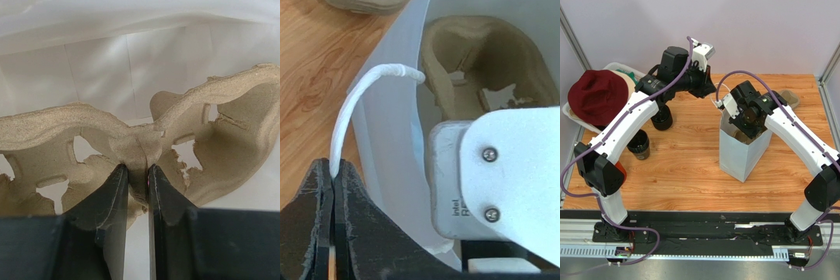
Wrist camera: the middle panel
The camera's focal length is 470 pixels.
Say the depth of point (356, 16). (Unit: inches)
Roughly 19.8 inches from the viewpoint.
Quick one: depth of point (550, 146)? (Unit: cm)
15.7 centimetres or so.
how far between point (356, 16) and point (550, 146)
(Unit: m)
~0.388 metres
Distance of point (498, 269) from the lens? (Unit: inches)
6.1 inches, roughly.
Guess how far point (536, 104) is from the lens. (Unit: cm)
Roughly 36.2 centimetres.
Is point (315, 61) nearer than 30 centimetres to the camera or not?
no
